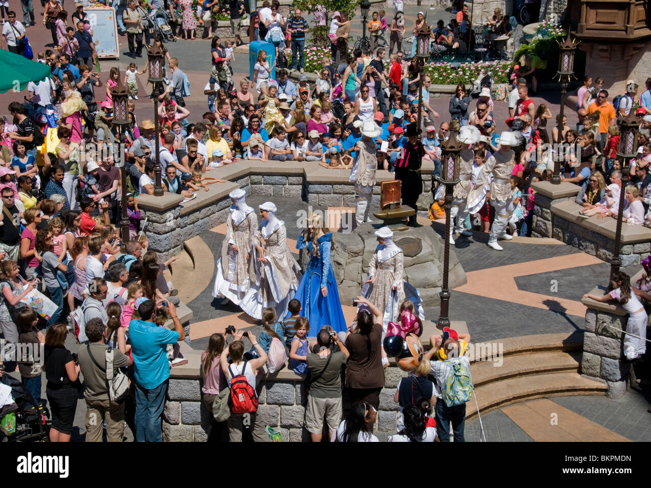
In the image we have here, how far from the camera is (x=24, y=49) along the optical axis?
24.1 meters

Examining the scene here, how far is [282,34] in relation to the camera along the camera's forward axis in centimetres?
2664

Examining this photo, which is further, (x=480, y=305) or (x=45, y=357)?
(x=480, y=305)

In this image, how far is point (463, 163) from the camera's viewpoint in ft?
50.6

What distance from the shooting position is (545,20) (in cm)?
2911

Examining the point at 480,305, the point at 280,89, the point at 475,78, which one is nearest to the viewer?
the point at 480,305

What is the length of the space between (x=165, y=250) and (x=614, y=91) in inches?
609

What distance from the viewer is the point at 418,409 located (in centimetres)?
863

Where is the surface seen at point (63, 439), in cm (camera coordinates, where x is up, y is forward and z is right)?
(-232, 1004, -311)

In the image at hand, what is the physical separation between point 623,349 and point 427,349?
291 cm

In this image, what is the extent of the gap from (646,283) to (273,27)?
17055mm

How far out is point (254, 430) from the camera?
34.4 ft

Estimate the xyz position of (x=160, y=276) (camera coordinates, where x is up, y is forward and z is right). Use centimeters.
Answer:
(-46, 1185, -231)

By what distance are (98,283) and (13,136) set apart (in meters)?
7.10

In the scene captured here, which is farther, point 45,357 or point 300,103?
point 300,103

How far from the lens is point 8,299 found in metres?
11.2

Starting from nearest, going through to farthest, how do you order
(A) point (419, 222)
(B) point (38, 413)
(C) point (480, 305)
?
1. (B) point (38, 413)
2. (C) point (480, 305)
3. (A) point (419, 222)

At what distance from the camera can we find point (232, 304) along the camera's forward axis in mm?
13490

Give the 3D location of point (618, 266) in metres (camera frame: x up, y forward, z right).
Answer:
(-0.33, 12.55, 4.35)

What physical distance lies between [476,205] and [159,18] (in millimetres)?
17424

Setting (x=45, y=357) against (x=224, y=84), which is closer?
(x=45, y=357)

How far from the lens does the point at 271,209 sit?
481 inches

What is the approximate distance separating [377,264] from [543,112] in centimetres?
796
